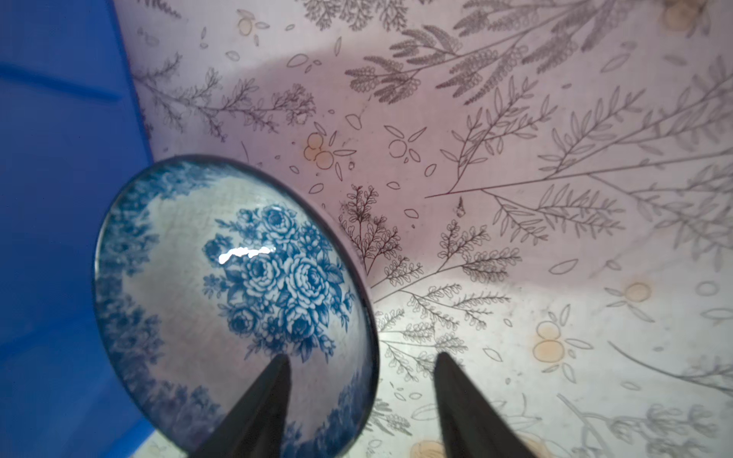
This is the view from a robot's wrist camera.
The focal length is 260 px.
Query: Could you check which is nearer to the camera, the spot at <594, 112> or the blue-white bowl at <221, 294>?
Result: The nearer one is the spot at <594, 112>.
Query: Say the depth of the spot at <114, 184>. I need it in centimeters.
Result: It's 13.0 centimeters away.
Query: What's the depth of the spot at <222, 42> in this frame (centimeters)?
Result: Approximately 13.2 centimeters.
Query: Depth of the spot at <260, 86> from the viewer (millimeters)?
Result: 131 millimeters from the camera.
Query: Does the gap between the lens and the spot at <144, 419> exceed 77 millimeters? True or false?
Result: true
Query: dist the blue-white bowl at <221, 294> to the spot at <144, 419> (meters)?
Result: Just about 0.067 meters.
